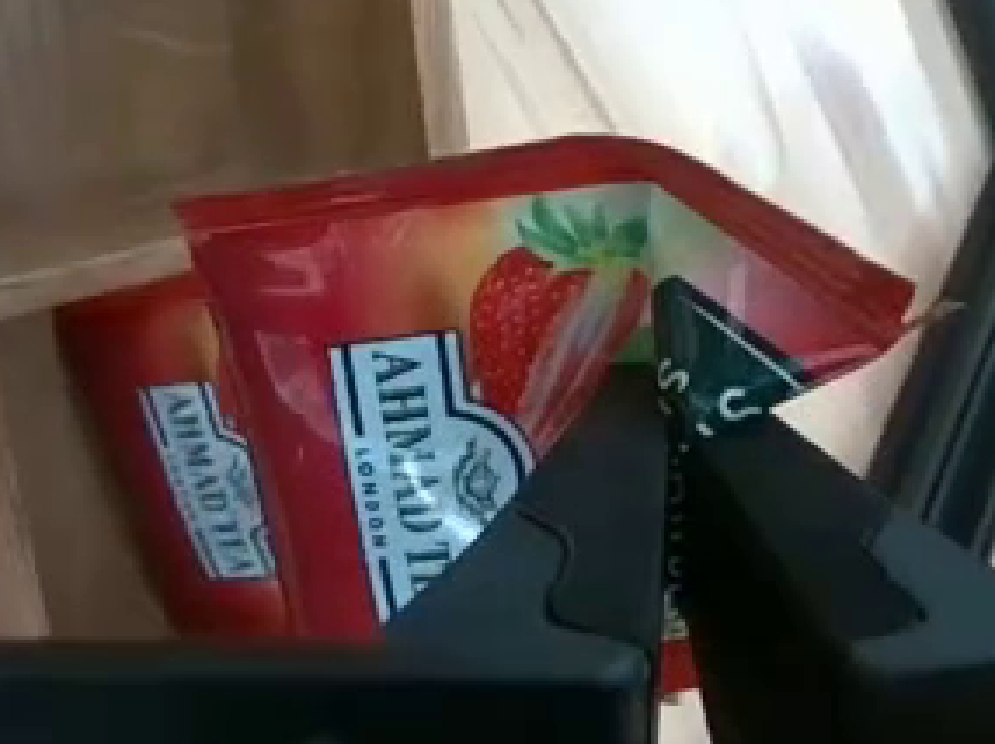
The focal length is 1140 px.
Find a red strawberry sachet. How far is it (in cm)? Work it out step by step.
Pixel: (440, 290)
Endpoints: (245, 428), (859, 260)
Span in the image = √((859 − 245)² + (428 − 260)²) = 637 px
Actual span ≈ 5.6 cm
Depth = focal length × actual span / span in the image = 1140 × 5.6 / 637 = 10.0 cm
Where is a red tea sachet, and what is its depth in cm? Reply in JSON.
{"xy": [140, 342], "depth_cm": 14.9}
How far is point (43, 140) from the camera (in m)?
0.162
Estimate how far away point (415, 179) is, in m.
0.098
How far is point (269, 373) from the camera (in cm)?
10.0
